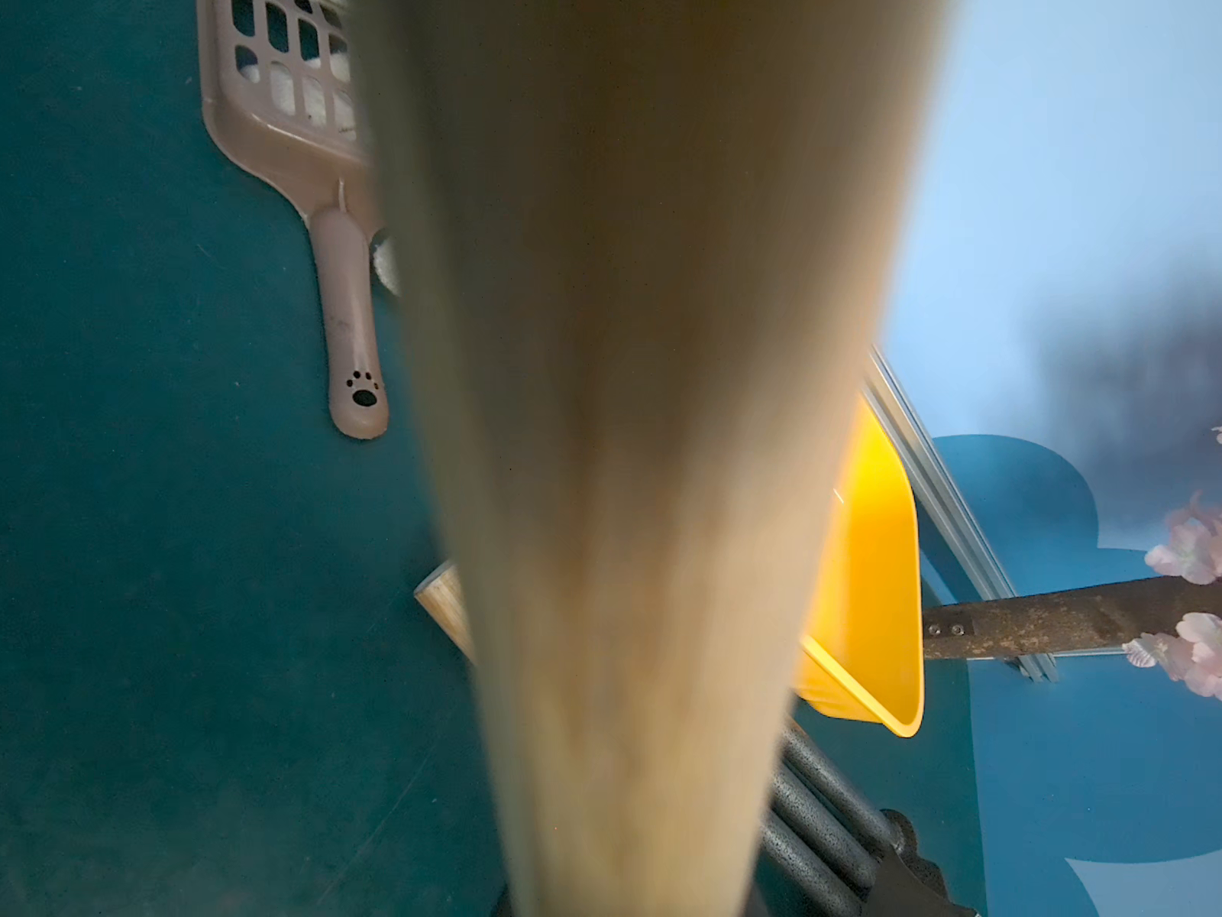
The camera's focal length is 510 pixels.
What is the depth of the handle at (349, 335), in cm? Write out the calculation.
Actual size ≈ 8.8 cm
Edges: (334, 208), (362, 438)
Apparent size = √((362 - 334)² + (438 - 208)²) = 232 px
Depth = focal length · actual size / apparent size = 510 · 8.8 / 232 = 19.3 cm
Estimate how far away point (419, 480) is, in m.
0.217
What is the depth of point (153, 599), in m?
0.153
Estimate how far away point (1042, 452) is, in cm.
51.1
